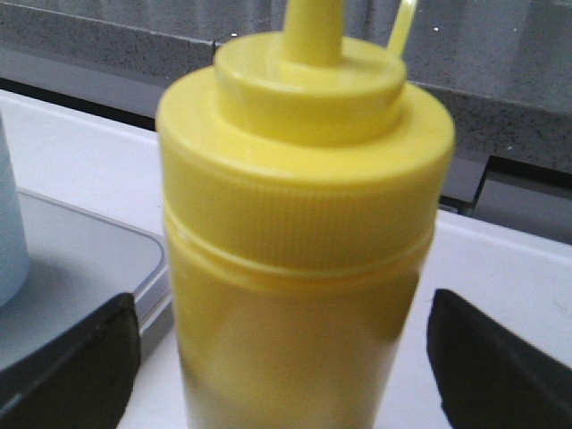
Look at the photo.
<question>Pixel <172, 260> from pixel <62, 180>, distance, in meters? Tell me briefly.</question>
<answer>distance from pixel <172, 260> to pixel <62, 180> is roughly 0.305 m</answer>
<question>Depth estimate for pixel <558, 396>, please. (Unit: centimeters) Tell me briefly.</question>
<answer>Along the camera's viewing axis, pixel <558, 396> is 6.8 cm out.</answer>
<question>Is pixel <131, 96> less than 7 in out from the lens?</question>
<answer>nope</answer>
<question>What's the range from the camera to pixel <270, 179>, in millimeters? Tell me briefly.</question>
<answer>The estimated depth of pixel <270, 179> from the camera is 69 mm.</answer>
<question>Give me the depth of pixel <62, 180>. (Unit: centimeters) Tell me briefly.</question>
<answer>Pixel <62, 180> sits 35.6 cm from the camera.</answer>
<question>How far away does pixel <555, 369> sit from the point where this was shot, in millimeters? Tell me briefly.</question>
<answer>In camera coordinates, pixel <555, 369> has a depth of 77 mm.</answer>
